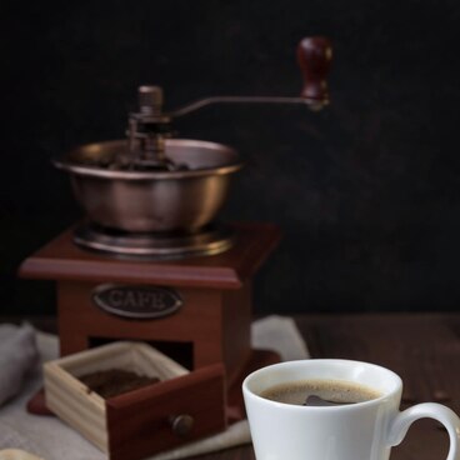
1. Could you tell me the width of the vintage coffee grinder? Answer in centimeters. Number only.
13.0
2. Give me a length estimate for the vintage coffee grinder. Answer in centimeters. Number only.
20.4
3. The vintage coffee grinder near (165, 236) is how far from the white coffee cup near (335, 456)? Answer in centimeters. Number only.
29.8
